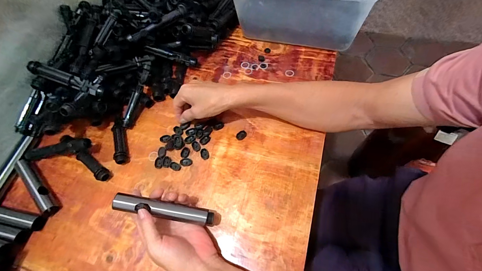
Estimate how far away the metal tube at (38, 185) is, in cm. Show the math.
Endpoints: (20, 159), (53, 214)
Actual size ≈ 12.2 cm
Size in the image = √((53 − 20)² + (214 − 159)²) = 64 px
Focal length ≈ 230 px
Distance from the camera = focal length × actual size / size in the image = 230 × 12.2 / 64 = 43.8 cm
